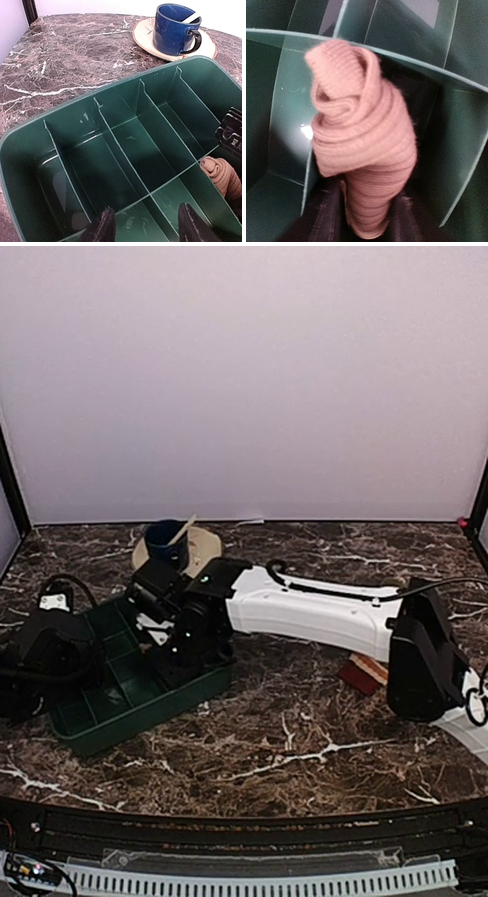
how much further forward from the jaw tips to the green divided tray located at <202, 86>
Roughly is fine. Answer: approximately 20 centimeters
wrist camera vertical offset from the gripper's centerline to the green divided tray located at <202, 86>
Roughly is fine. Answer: up by 3 centimeters
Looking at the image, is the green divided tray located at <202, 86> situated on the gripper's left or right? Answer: right
